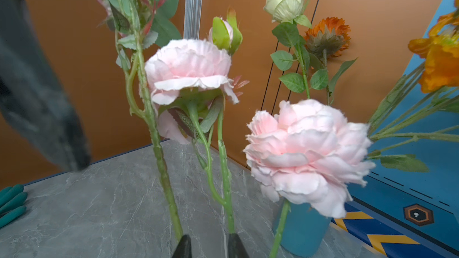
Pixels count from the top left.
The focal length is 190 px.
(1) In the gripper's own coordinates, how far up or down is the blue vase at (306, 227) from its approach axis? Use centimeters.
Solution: Shift 23.1 cm down.
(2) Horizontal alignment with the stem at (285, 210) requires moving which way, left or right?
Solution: From what I can see, right.
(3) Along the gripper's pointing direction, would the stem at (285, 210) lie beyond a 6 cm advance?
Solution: no
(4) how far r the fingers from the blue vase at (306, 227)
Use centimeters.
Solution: 35.7 cm.
